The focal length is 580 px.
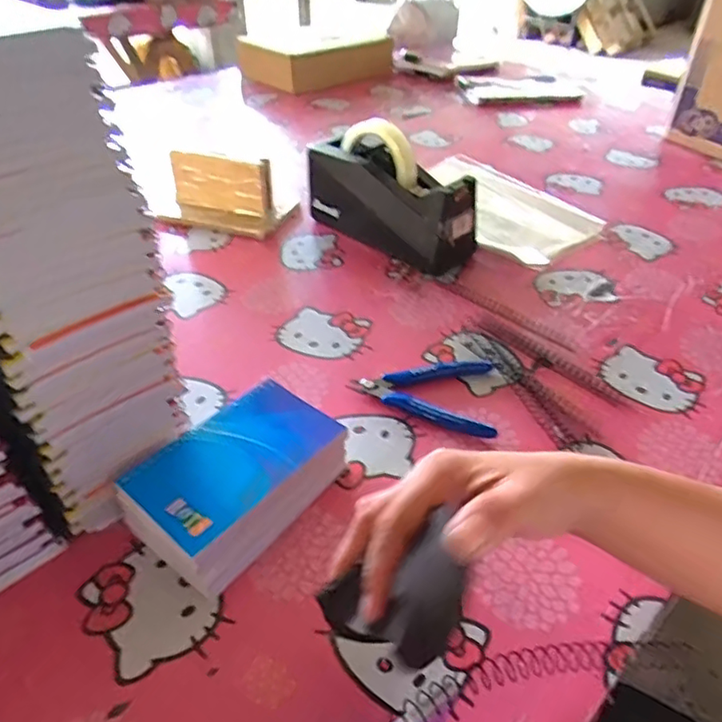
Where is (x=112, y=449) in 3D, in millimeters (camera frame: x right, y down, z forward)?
(-158, 56, 372)

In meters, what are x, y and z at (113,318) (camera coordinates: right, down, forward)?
(-0.138, -0.024, 0.324)

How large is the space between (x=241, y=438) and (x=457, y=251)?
14.37 inches

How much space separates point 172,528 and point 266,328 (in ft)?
0.833

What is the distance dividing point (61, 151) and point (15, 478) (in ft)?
0.606

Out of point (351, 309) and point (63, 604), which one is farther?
point (351, 309)

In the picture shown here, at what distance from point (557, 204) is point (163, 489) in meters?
0.596

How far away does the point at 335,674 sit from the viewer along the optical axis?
0.320 metres

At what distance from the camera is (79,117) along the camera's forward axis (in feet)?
0.895

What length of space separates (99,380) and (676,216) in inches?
29.08

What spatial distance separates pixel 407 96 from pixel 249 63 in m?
0.340

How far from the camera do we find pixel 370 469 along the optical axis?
0.431 meters

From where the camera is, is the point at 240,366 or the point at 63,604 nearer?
the point at 63,604

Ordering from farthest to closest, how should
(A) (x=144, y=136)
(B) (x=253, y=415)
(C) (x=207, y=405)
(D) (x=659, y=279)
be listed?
(A) (x=144, y=136), (D) (x=659, y=279), (C) (x=207, y=405), (B) (x=253, y=415)

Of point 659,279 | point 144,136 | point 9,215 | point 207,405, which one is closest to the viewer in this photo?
point 9,215

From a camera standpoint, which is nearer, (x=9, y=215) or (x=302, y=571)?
(x=9, y=215)

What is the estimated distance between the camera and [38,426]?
0.328 metres

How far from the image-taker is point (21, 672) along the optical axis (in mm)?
317

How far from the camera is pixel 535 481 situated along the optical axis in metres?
0.261

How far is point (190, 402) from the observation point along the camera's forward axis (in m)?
0.479

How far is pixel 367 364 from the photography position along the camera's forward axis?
0.518 meters

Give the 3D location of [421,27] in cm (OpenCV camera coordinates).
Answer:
(13.6, -75.3, 131.8)

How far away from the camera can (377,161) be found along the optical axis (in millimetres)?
635
